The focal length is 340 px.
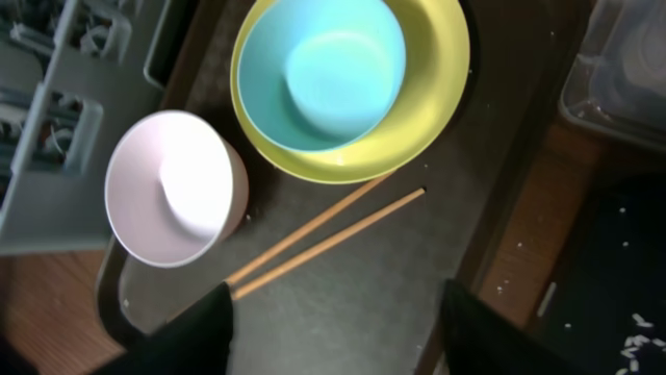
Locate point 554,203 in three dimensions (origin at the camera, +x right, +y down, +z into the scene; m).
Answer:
(0.152, 0.012, 0.227)

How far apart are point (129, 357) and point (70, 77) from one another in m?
0.257

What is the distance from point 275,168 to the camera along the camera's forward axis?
0.283 metres

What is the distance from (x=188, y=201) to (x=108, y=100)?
102 millimetres

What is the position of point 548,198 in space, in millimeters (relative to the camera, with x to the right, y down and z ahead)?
(149, 9, 228)

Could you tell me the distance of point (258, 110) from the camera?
25.1 centimetres

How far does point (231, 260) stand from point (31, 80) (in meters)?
0.301

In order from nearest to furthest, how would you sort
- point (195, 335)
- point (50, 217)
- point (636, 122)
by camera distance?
point (195, 335) → point (636, 122) → point (50, 217)

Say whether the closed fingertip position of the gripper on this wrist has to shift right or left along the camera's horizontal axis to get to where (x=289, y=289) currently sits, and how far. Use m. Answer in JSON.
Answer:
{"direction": "left", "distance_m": 0.032}

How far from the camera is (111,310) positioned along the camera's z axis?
31.2 cm

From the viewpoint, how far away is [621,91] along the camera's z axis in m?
0.215

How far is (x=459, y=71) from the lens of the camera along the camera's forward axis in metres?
0.234

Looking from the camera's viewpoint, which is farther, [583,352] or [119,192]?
[119,192]

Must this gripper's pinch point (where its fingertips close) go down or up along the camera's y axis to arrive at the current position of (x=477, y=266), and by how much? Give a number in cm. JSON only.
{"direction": "down", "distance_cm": 2.2}

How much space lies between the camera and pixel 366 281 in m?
0.257

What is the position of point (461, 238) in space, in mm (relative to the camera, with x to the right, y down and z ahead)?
(94, 37, 241)

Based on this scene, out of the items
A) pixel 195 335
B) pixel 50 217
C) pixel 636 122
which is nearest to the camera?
pixel 195 335

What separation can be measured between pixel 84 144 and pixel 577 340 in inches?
15.14

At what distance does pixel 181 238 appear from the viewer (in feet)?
0.952

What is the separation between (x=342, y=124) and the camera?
266mm

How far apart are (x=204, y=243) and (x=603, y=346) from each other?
0.962 ft

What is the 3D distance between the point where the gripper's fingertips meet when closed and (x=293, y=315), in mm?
191

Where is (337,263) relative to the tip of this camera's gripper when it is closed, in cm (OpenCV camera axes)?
(0.6, 2.5, 16.9)

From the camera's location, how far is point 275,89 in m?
0.272

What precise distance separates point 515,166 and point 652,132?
81 millimetres

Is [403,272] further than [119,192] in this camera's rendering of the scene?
No

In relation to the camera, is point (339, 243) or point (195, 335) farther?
point (339, 243)
